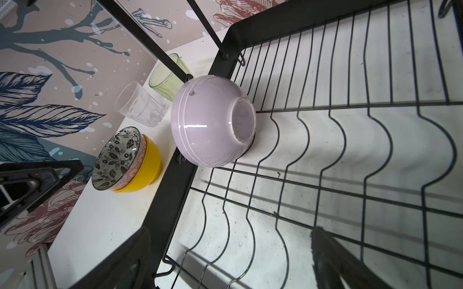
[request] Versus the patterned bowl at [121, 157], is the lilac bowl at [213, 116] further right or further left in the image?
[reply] right
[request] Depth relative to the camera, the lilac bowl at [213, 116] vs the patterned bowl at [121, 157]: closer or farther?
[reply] closer
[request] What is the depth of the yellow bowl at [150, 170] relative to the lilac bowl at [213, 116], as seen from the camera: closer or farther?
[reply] farther
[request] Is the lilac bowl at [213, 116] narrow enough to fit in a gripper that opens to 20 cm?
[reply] yes
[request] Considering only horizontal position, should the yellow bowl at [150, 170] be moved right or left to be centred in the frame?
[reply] right
